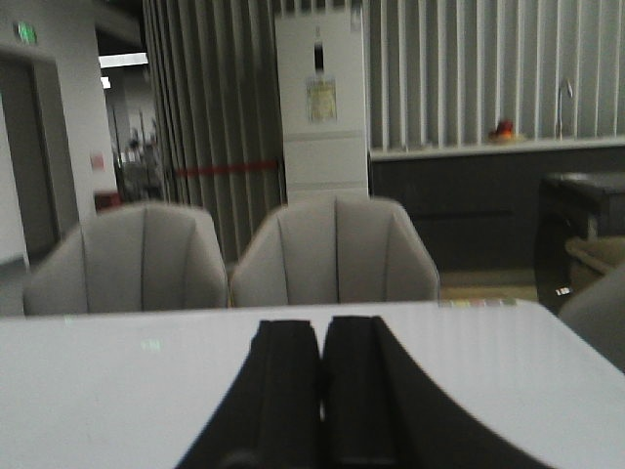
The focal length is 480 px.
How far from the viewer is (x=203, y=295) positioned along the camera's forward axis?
1.131 meters

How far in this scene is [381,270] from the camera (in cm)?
113.6

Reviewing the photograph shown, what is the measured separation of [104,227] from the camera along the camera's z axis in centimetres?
122.8

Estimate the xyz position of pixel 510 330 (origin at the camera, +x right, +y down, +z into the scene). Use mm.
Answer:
(306, 164, 740)

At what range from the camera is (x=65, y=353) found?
76.9 centimetres

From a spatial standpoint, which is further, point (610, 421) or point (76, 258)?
point (76, 258)

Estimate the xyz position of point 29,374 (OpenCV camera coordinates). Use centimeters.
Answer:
(-40.5, 21.9, 70.1)

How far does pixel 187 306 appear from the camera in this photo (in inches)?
46.31

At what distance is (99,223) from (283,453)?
127.8 centimetres

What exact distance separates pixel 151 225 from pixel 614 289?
101.2 centimetres

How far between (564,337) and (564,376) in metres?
0.124

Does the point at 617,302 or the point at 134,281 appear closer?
the point at 617,302

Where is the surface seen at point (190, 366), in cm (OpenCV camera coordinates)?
(-16.9, 20.4, 68.7)

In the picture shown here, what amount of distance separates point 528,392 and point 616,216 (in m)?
1.283

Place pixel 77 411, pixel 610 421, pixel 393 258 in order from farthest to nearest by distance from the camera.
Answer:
pixel 393 258 → pixel 77 411 → pixel 610 421

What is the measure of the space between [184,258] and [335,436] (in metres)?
1.163

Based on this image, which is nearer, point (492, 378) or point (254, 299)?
point (492, 378)

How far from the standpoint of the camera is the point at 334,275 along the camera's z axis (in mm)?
1188

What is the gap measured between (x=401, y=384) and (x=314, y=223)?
111.6 cm

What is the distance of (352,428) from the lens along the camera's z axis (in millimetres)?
73

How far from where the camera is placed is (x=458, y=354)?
67.6cm

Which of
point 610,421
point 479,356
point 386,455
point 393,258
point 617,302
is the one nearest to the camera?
point 386,455

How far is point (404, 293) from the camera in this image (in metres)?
1.078
